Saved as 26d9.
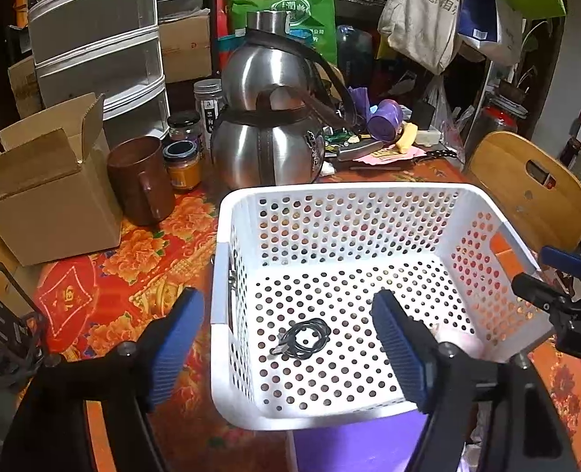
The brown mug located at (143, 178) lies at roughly 32.5 centimeters from the camera.
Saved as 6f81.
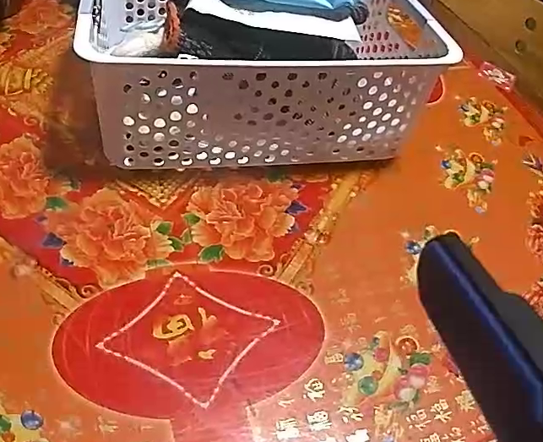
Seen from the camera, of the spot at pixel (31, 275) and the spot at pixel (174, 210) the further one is the spot at pixel (174, 210).
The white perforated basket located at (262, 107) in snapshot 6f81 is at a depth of 37.6 centimeters.
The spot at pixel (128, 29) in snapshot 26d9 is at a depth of 28.0 centimeters.
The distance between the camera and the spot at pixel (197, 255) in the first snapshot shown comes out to 36.2 centimeters.
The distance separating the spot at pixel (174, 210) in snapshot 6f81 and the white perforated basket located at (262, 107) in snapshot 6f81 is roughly 10.8 centimeters.
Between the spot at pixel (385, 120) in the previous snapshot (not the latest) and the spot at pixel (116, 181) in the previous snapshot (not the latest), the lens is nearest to the spot at pixel (116, 181) in the previous snapshot (not the latest).
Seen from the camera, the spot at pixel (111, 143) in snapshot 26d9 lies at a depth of 36.3 centimeters.
